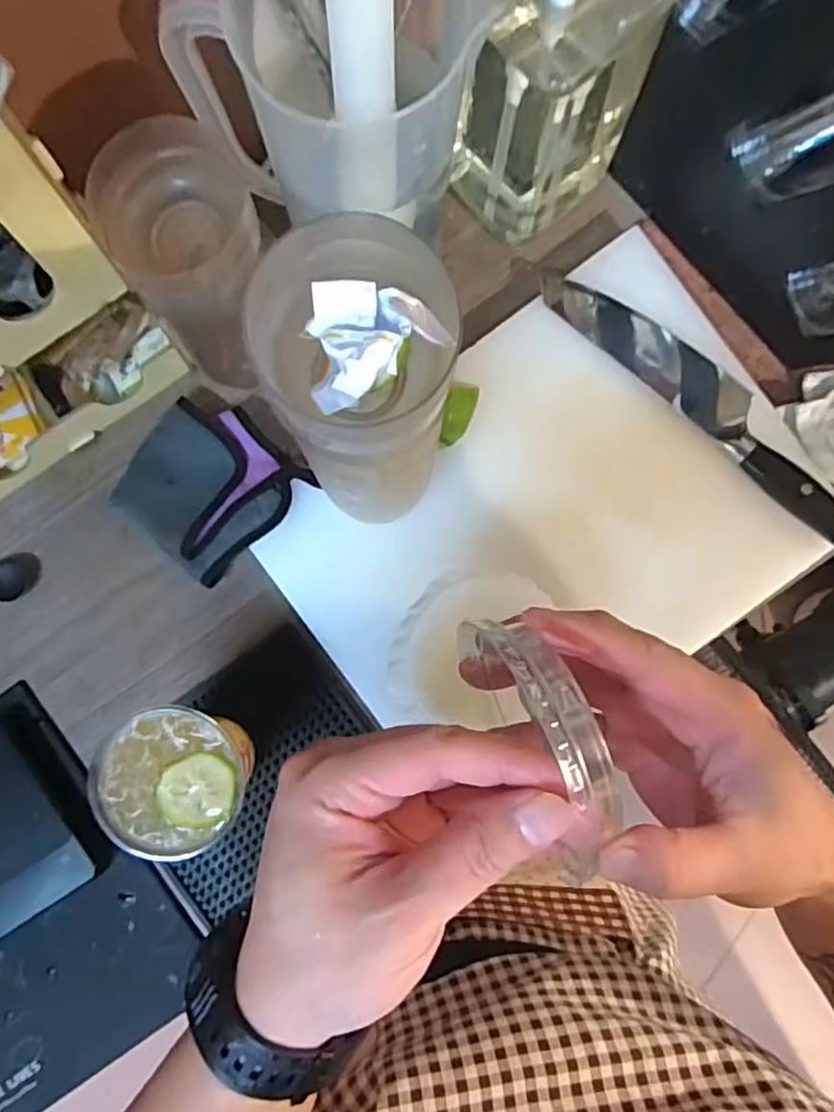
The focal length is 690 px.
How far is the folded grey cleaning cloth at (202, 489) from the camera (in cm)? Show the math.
Edge pixels: (261, 424), (154, 541)
Physical size ~ 12.5 cm
Size in the image = sqrt((261 - 154)**2 + (541 - 424)**2) = 159 px
Depth = focal length * physical size / size in the image = 690 * 12.5 / 159 = 54.2 cm
